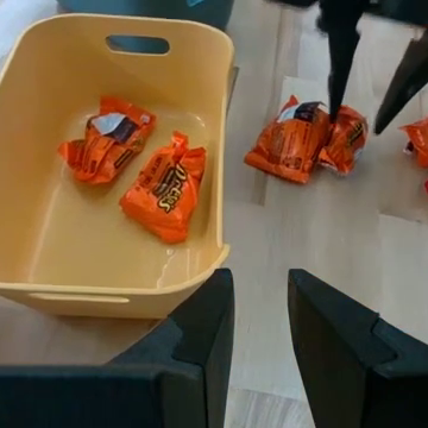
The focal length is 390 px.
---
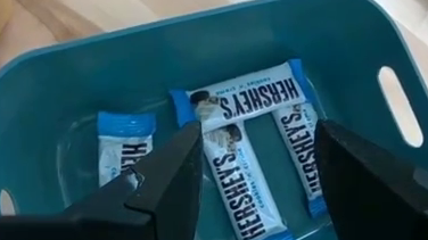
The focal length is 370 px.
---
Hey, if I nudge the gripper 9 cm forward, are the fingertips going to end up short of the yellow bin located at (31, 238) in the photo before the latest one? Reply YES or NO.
YES

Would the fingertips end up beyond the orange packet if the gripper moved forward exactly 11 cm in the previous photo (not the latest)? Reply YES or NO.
NO

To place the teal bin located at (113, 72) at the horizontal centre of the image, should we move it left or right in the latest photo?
right

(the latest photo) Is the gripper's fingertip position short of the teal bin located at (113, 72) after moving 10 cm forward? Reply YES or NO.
NO

